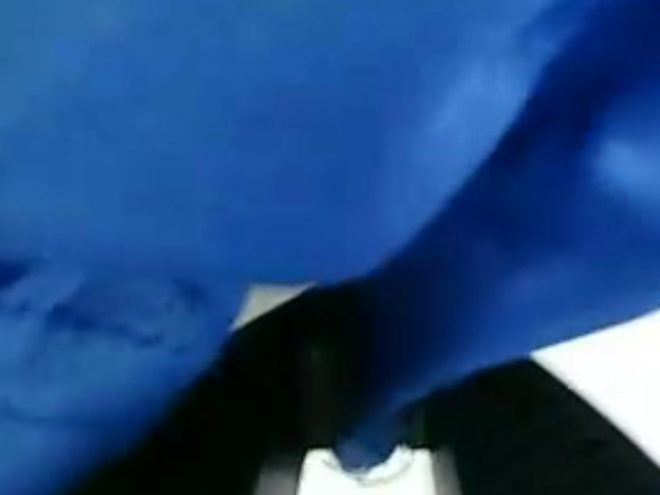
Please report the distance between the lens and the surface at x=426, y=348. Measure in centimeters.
11.4 centimeters
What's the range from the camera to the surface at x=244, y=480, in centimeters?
10.0 centimeters
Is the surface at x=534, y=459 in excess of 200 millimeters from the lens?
nope
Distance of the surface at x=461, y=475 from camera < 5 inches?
yep
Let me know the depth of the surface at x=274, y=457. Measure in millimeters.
106 millimeters
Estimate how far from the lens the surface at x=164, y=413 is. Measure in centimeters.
10.8 centimeters
